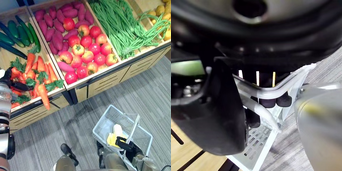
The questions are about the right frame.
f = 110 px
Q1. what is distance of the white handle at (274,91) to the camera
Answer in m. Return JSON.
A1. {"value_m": 0.089}

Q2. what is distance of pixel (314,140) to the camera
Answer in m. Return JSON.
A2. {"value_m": 0.121}

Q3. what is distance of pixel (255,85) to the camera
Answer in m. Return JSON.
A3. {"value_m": 0.089}

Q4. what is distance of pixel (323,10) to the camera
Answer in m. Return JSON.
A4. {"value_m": 0.037}

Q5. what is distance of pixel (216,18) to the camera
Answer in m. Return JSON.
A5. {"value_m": 0.040}

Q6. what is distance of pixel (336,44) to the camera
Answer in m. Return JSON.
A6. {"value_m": 0.052}

